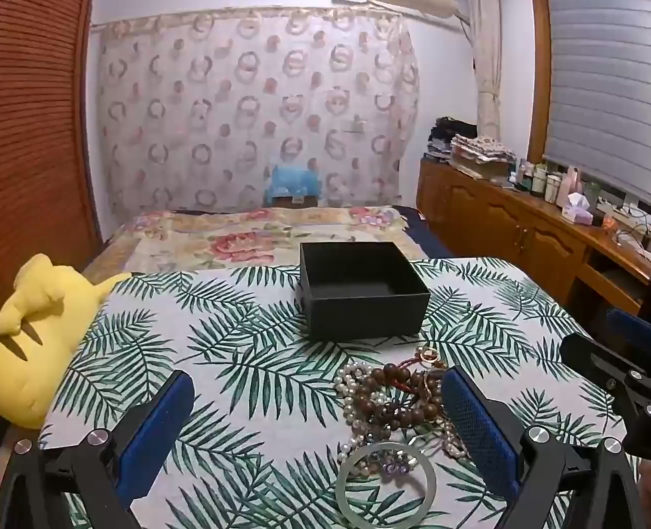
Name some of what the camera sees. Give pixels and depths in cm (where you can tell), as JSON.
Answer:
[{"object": "tabletop", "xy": [229, 345], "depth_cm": 30.5}, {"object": "pale green bangle", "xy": [385, 485]}]

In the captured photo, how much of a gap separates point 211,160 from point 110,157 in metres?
0.790

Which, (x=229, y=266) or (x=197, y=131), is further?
(x=197, y=131)

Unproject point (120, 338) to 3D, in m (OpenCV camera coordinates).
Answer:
(-0.237, 0.082, 0.292)

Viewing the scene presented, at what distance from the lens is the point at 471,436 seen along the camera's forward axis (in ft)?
0.266

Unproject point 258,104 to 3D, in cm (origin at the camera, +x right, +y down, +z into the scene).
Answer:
(-44.1, -108.8, 185.5)

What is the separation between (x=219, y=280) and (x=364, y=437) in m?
0.295

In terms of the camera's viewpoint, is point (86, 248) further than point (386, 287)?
Yes

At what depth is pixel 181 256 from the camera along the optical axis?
1.077 m

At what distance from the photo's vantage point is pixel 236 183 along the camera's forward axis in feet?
6.775

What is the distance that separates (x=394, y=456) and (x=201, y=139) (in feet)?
7.018

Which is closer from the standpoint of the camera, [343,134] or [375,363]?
[375,363]

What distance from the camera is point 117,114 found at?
1605mm

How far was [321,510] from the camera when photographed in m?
0.162

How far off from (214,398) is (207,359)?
0.052m

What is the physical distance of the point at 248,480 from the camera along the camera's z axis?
0.178 m

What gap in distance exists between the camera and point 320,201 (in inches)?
88.00

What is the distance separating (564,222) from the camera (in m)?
1.057
